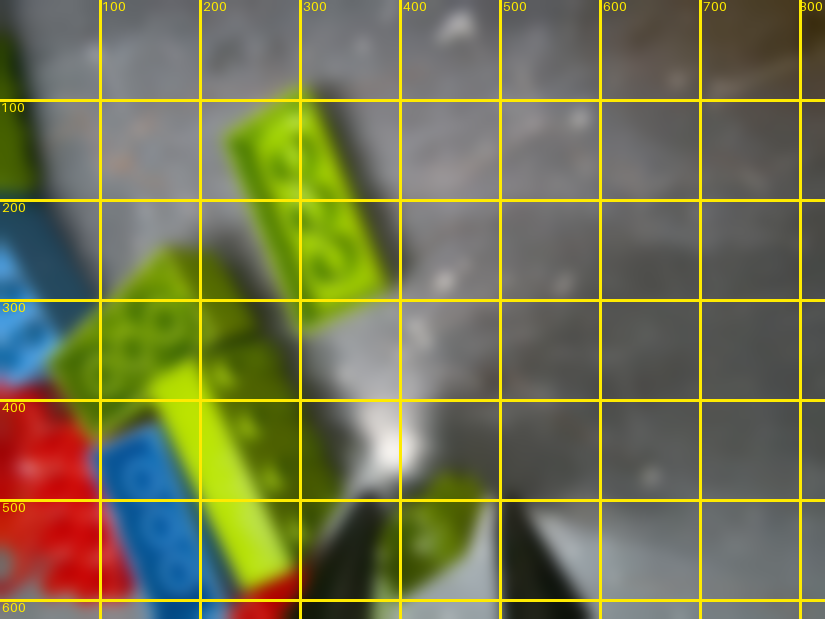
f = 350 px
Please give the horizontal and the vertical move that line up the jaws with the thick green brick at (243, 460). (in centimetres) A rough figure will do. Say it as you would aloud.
five centimetres to the left, one centimetre up
